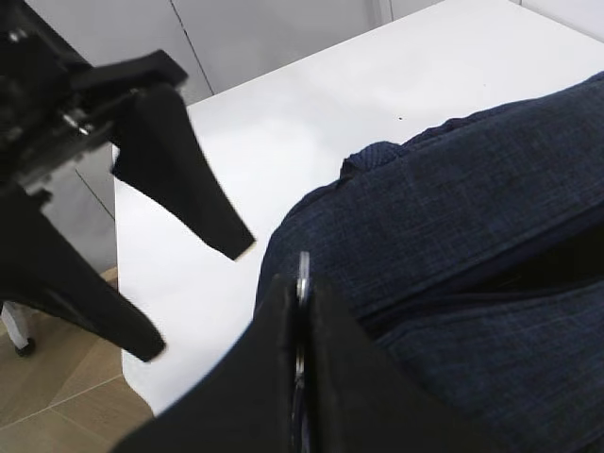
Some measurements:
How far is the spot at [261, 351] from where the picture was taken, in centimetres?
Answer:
8.4 centimetres
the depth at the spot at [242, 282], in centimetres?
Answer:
43.7 centimetres
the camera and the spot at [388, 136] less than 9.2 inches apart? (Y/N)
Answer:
N
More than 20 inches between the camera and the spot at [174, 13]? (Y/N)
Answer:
Y
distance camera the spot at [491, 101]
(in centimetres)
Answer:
52.9 centimetres
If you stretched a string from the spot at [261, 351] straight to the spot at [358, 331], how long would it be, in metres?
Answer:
0.019 metres
